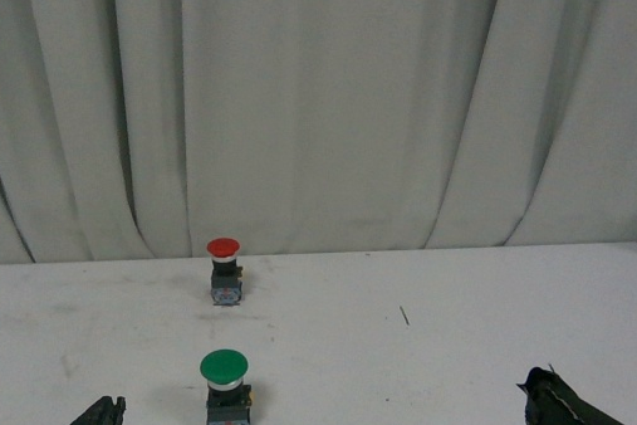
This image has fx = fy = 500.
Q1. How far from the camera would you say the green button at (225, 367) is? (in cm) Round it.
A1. 40

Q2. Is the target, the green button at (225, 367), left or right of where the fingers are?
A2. left

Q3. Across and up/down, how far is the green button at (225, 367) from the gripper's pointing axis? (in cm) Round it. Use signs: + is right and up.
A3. -4, -19

